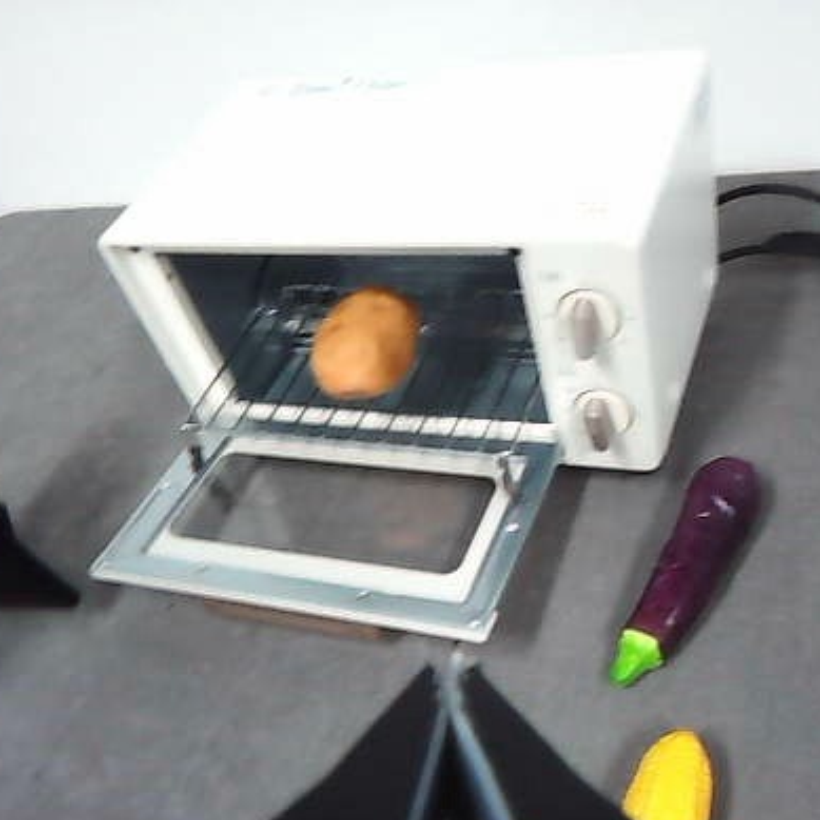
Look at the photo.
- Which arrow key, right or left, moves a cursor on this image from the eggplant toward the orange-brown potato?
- Left.
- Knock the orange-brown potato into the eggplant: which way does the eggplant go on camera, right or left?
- Right.
